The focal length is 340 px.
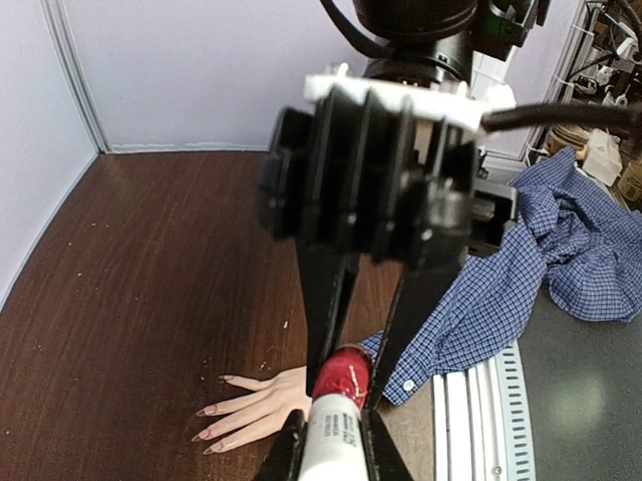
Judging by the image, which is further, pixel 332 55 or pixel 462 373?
pixel 332 55

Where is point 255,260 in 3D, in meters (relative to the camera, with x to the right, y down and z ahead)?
(-0.108, 0.014, 0.480)

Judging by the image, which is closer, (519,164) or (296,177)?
(296,177)

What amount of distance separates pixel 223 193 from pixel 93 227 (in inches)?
10.05

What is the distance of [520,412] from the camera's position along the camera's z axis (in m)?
0.342

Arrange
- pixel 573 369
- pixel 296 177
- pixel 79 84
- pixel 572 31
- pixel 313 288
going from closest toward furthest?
1. pixel 296 177
2. pixel 313 288
3. pixel 573 369
4. pixel 572 31
5. pixel 79 84

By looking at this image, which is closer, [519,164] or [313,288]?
[313,288]

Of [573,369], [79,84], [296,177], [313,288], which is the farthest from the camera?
[79,84]

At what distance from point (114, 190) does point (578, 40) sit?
0.934 m

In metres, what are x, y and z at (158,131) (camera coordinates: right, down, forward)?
(-0.391, -0.272, 0.673)

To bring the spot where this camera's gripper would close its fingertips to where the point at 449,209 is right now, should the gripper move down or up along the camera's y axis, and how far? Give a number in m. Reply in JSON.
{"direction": "up", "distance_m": 0.059}

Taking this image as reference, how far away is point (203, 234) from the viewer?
507 mm

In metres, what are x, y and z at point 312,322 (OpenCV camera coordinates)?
(-0.007, 0.028, 0.131)

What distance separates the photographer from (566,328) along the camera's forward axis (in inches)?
16.21

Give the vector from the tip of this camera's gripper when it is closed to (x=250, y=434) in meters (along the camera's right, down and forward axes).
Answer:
(-0.082, 0.132, 0.207)

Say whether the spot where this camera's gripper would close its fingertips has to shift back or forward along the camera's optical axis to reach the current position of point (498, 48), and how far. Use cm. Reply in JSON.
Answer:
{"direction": "forward", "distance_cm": 6.5}

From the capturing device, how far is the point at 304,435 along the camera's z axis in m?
0.078

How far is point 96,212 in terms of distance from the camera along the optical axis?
1.760 feet

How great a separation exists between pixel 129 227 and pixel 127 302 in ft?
0.503

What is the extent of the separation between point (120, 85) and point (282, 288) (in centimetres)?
57.8

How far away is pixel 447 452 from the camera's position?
0.322 metres

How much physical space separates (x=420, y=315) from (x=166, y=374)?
0.364 metres

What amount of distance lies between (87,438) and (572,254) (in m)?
0.725

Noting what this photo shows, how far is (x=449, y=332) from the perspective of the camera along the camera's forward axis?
0.388 metres

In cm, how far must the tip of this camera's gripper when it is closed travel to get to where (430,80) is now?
13.9

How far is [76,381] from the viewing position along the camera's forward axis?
34.3 centimetres

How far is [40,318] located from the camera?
1.292 feet
